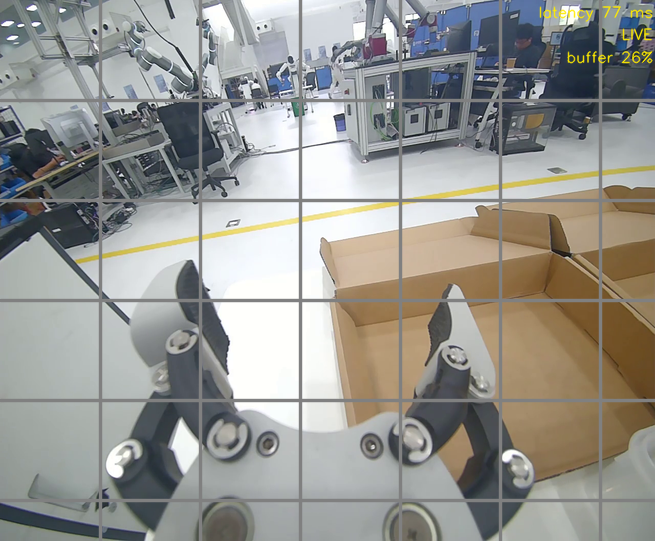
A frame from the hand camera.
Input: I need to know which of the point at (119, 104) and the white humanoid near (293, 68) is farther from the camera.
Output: Probably the white humanoid near (293, 68).
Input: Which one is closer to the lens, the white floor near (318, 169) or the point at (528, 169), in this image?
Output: The point at (528, 169) is nearer.
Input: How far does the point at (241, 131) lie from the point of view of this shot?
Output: Approximately 5.23 m.
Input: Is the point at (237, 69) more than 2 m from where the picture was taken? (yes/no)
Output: yes
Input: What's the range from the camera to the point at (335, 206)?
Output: 2.23 m, roughly.
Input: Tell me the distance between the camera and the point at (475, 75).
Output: Around 2.41 m.
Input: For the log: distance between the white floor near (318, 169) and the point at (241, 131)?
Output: My estimate is 3.30 m.
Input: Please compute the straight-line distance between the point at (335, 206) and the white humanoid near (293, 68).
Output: My estimate is 4.81 m.
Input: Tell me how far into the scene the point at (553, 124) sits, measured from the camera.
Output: The depth is 2.66 m.
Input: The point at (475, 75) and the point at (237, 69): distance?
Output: approx 4.53 m
